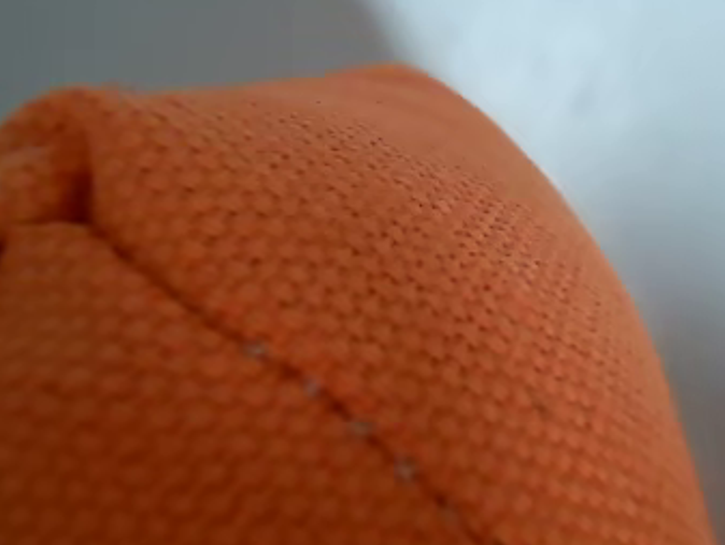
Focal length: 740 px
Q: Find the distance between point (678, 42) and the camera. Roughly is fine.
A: 114 mm.
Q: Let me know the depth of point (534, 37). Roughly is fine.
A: 113 mm.
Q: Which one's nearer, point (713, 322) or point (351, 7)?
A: Point (351, 7).
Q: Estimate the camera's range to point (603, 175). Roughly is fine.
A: 123 mm.
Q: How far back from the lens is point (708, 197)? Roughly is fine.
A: 125 mm.
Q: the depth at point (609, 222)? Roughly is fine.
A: 126 mm.
